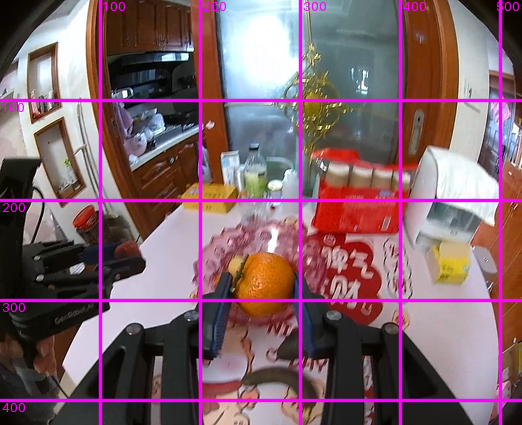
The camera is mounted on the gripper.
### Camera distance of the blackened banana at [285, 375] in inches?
about 10.2 inches

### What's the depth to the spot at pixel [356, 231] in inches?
about 20.9 inches

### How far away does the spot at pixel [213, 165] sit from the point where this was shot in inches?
about 29.5 inches

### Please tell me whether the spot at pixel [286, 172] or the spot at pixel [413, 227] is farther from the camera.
the spot at pixel [286, 172]

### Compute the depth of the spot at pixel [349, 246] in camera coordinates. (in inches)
about 20.2 inches

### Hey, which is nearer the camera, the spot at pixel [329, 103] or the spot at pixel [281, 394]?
the spot at pixel [281, 394]

